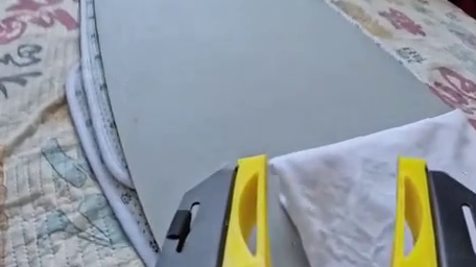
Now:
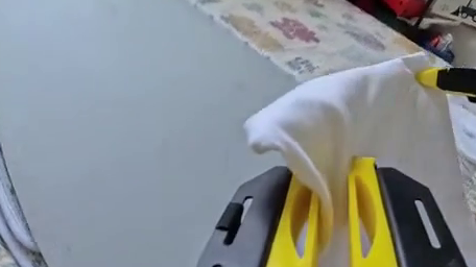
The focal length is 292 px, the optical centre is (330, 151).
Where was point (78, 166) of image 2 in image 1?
[186, 115]
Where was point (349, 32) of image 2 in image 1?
[453, 31]
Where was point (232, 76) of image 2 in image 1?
[344, 55]
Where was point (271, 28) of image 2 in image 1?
[380, 17]
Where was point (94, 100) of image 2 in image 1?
[207, 58]
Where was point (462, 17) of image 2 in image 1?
out of view
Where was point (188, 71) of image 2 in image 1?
[301, 45]
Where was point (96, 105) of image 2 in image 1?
[209, 63]
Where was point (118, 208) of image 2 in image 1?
[224, 160]
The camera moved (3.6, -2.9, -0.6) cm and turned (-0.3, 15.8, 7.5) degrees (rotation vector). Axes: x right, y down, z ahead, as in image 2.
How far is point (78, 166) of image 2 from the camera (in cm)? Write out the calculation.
Same point in image 1: (186, 115)
Lens distortion: too large to triangulate
Depth by eye ≈ 23.0 cm
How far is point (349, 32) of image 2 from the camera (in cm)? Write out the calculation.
Same point in image 1: (453, 31)
Lens distortion: too large to triangulate
Depth by eye ≈ 93.4 cm
